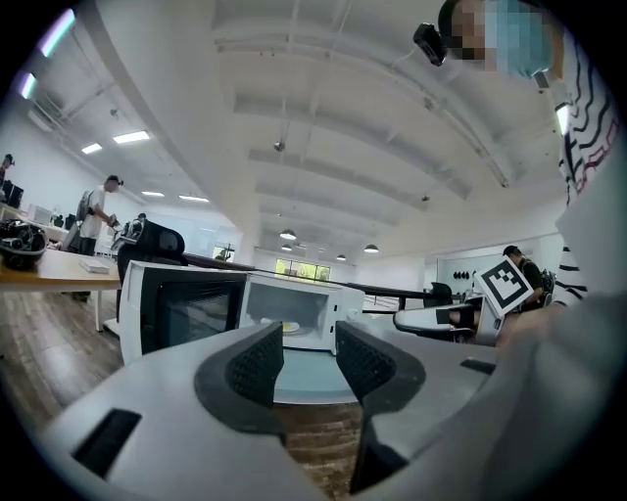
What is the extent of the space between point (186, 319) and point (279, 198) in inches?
189.08

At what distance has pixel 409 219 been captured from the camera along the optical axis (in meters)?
4.893

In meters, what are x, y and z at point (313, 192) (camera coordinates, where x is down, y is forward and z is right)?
(-1.770, 4.325, 0.009)

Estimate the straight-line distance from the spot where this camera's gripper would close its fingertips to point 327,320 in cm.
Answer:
45.5

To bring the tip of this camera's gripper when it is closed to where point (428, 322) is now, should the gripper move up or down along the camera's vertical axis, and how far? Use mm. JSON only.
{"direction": "down", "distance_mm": 44}

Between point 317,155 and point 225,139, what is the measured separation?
1.955 metres

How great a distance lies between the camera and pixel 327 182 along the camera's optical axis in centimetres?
383.2

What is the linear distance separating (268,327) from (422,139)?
372.2 cm

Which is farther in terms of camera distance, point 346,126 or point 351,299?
point 346,126

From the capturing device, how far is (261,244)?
602.0cm

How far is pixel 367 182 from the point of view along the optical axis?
3.666m

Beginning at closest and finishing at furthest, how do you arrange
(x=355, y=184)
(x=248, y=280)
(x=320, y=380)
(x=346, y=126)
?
1. (x=320, y=380)
2. (x=248, y=280)
3. (x=346, y=126)
4. (x=355, y=184)

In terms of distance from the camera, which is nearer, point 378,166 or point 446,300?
point 446,300

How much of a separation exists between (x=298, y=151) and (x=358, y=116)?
4.776 ft

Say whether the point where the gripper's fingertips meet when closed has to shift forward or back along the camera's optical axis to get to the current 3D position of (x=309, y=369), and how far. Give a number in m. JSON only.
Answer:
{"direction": "forward", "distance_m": 0.274}

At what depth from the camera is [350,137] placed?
244.1 cm

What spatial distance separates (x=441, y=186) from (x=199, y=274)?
4.907 meters

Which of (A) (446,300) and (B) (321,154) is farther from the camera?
(B) (321,154)

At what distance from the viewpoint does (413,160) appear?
2.640 metres

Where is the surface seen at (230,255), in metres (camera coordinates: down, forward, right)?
(0.201, 4.883, -2.921)

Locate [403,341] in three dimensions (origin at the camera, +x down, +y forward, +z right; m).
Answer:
(0.046, 0.061, 0.045)

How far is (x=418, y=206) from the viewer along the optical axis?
4075mm

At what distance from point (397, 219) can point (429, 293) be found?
14.830ft

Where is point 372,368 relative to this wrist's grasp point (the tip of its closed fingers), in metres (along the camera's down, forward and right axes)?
(0.006, -0.050, 0.022)

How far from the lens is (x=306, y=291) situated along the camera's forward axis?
511 mm

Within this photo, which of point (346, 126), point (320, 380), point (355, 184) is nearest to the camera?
point (320, 380)

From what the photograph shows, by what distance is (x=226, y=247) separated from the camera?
15.870 ft
